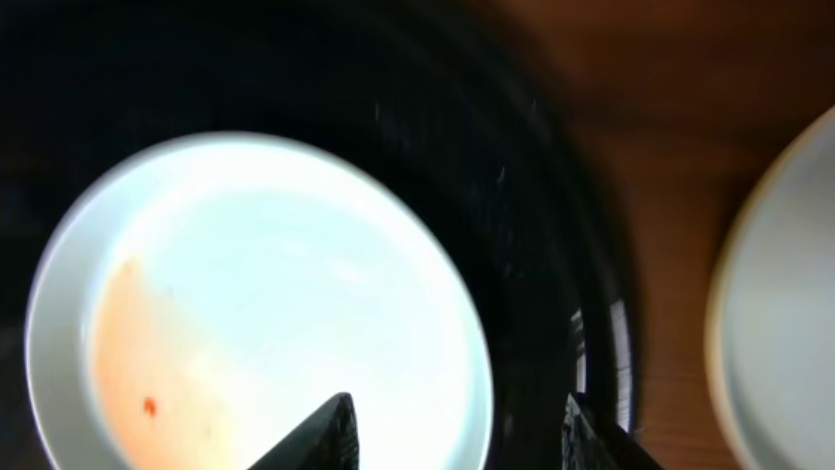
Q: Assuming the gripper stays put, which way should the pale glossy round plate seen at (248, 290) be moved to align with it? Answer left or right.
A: Right
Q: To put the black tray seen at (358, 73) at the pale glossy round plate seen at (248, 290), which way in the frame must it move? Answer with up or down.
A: Down
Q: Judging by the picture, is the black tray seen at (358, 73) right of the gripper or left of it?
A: Left
